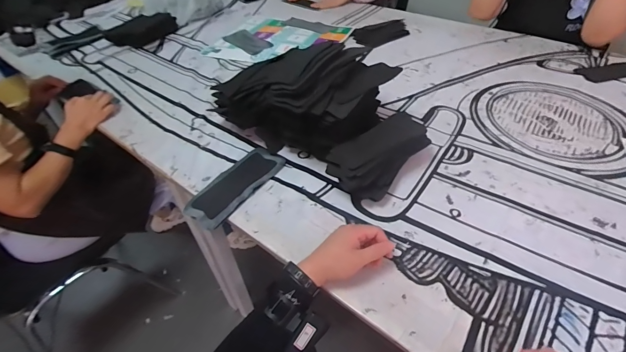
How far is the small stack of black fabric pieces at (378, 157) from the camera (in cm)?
66.3
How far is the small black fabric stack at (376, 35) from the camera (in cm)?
122.6
